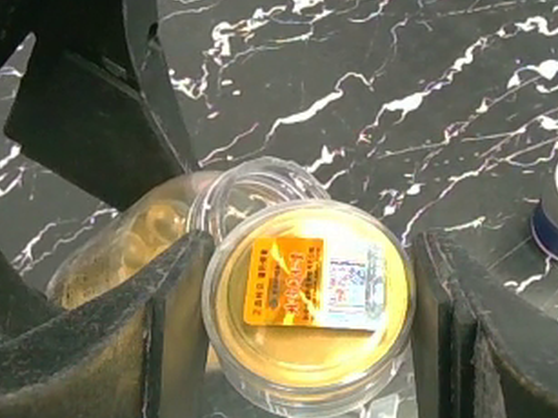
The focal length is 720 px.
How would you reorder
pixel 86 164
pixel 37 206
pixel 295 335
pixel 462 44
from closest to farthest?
pixel 295 335 → pixel 86 164 → pixel 37 206 → pixel 462 44

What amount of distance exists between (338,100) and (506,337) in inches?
16.50

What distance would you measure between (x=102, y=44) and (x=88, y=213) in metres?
0.304

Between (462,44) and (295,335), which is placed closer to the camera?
(295,335)

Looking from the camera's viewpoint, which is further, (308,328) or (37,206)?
(37,206)

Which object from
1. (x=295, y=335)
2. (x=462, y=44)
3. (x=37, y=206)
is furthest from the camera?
(x=462, y=44)

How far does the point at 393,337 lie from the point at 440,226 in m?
0.327

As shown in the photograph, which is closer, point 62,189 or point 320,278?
point 320,278

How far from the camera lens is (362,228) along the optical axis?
0.453 ft

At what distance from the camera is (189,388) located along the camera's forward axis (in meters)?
0.125

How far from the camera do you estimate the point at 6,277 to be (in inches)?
5.84

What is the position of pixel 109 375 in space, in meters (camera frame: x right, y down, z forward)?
(-0.018, 0.018, 0.082)

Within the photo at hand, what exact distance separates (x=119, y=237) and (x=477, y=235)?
0.297 meters

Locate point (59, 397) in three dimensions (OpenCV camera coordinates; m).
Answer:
(-0.020, 0.017, 0.068)

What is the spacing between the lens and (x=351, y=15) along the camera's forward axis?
0.529 metres

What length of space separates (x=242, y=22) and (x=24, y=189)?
0.193 metres

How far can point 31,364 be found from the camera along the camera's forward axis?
0.268 ft

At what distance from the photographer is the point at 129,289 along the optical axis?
11.0cm

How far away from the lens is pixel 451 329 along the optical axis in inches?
3.93

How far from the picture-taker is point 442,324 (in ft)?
0.348

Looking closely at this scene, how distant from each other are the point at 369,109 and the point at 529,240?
0.459 ft

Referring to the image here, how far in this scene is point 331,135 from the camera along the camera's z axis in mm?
481

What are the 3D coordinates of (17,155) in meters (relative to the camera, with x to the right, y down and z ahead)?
(-0.173, -0.036, 0.493)
